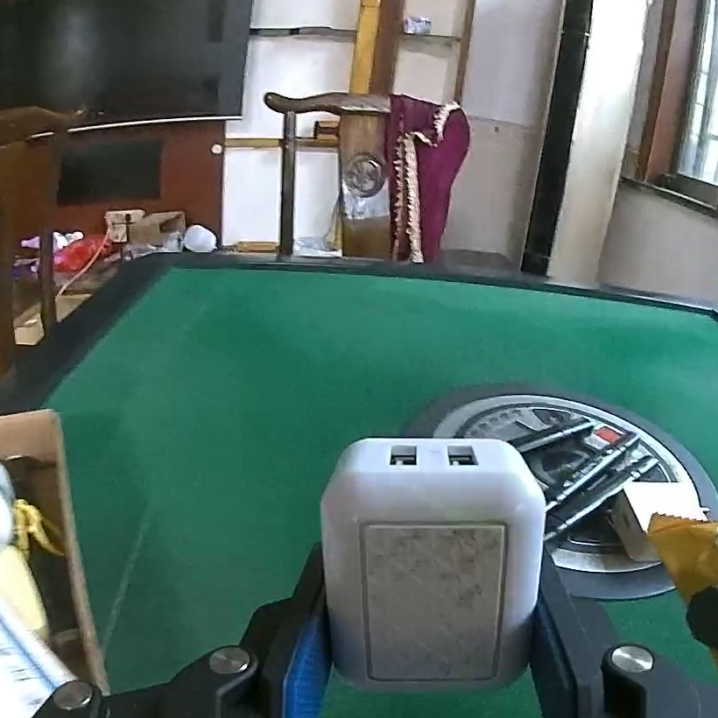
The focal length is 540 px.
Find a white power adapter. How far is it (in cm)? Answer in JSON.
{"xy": [429, 528], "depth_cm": 8.0}
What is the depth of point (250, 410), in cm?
37.4
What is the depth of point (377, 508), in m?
0.081
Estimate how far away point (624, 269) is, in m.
2.077
